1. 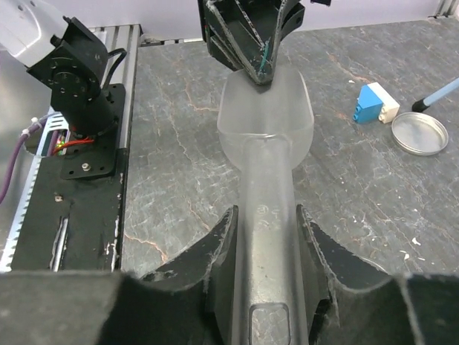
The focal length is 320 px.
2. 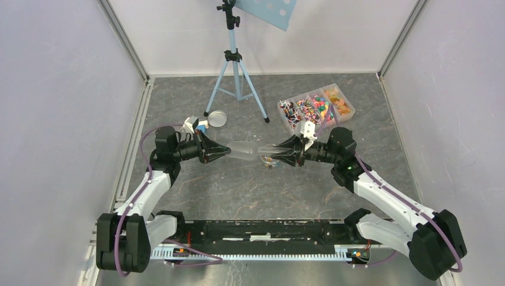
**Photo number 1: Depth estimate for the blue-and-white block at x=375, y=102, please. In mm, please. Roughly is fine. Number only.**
497

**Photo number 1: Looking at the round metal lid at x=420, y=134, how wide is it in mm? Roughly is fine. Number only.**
86

